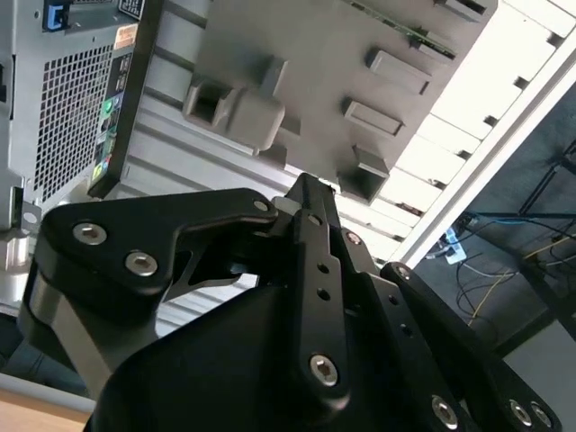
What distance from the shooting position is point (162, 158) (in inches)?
15.01

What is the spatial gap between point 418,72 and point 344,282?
0.262m

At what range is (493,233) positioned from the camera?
1.346 m

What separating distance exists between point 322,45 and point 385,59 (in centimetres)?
5.6

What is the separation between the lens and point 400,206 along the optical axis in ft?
1.330

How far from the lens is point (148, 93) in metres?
0.345

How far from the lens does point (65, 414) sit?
0.861m

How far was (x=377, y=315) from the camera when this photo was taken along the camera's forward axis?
0.089m

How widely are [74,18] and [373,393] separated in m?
0.270

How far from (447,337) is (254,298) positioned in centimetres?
5.8

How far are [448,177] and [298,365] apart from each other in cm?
36.4

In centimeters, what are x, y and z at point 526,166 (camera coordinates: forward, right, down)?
(124.1, 84.5, -16.3)

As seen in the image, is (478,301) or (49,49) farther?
(478,301)

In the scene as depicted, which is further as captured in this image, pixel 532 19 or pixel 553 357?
pixel 553 357

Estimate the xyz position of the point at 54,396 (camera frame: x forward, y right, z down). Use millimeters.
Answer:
(890, -587, 463)

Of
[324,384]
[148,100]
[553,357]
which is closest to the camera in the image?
[324,384]

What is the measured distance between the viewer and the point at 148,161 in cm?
38.4

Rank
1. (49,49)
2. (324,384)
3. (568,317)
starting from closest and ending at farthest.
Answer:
(324,384), (49,49), (568,317)

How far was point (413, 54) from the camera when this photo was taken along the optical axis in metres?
0.309

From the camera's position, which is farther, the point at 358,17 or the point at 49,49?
the point at 358,17

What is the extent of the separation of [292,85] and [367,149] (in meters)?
0.099

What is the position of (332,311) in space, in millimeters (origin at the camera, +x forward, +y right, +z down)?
(81, 10, 22)

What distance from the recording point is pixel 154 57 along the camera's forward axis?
1.072 feet
